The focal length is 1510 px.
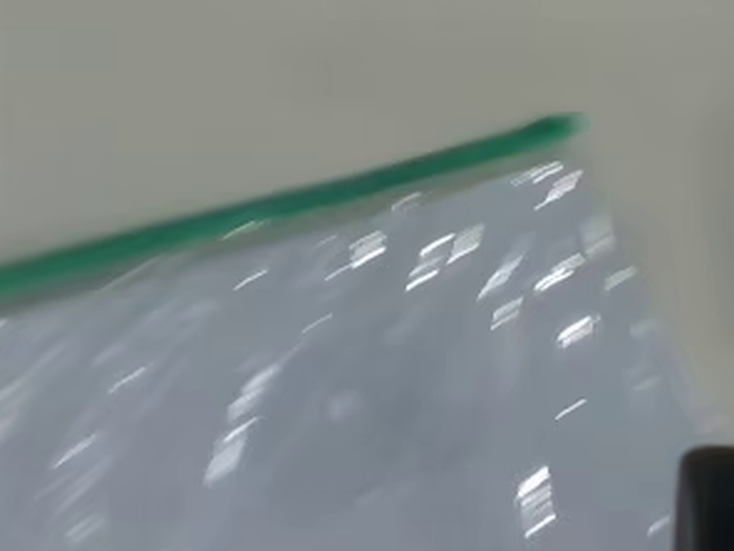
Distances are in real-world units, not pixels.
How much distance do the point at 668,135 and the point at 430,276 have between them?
0.127m

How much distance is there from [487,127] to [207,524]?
0.198 metres

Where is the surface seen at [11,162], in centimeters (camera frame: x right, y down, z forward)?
(-12.9, -4.1, 56.1)

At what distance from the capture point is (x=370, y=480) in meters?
0.573

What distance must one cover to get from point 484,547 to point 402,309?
3.81 inches

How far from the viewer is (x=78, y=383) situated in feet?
1.765

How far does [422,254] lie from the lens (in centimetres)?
60.8

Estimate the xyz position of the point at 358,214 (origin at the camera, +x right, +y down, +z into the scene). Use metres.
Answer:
(-0.003, -0.024, 0.604)

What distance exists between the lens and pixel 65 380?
536mm

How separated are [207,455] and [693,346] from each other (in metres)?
0.208

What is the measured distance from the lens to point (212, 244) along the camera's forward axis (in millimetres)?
579

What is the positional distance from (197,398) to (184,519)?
1.72 inches

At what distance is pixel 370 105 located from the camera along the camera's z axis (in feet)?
2.004

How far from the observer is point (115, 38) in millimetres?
589

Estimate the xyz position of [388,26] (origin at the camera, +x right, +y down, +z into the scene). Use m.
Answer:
(0.009, -0.102, 0.617)

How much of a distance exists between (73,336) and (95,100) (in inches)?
3.72

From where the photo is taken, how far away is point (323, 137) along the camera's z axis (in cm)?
61.0

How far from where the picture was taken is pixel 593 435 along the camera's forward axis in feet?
1.995
